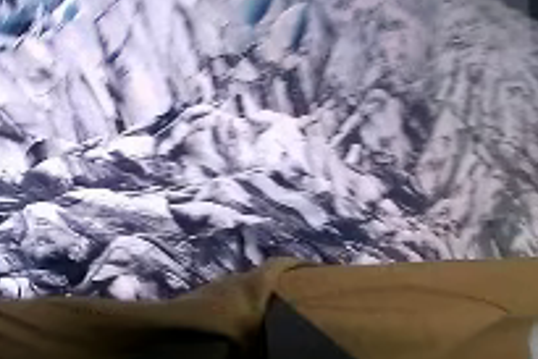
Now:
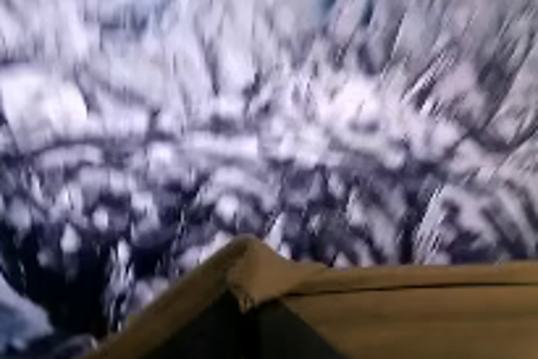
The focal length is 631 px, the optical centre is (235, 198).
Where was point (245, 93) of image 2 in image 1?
[155, 128]
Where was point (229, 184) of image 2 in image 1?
[130, 256]
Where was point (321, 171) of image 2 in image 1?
[239, 234]
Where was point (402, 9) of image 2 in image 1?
[336, 33]
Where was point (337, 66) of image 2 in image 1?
[262, 101]
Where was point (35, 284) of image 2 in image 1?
out of view
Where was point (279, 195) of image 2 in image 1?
[190, 265]
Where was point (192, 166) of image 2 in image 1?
[84, 230]
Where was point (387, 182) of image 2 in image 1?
[307, 247]
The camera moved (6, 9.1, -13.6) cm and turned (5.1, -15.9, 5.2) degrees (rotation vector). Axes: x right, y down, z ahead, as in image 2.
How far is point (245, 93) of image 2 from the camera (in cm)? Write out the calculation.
Same point in image 1: (155, 128)
Lens distortion: small
Without the rotation = (155, 128) rotated by (-5.1, 15.9, -5.2) degrees = (328, 184)
Disparity in y = 184 − 93 = 91 px
Pixels from centre = 184 − 198 = -14 px
Depth = (focal length × move down − pixels from centre × move ahead) / disparity = (631 × 9.1 − (-14) × (-13.6)) / 91 = (5742.1 − 190.4) / 91 = 5551.7 / 91 = 61.0 cm
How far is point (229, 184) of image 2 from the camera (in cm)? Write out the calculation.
Same point in image 1: (130, 256)
Lens distortion: small
Without the rotation = (130, 256) rotated by (-5.1, 15.9, -5.2) degrees = (314, 314)
Disparity in y = 314 − 184 = 130 px
Pixels from centre = 314 − 198 = 116 px
Depth = (focal length × move down − pixels from centre × move ahead) / disparity = (631 × 9.1 − 116 × (-13.6)) / 130 = (5742.1 − (-1577.6)) / 130 = 7319.7 / 130 = 56.3 cm
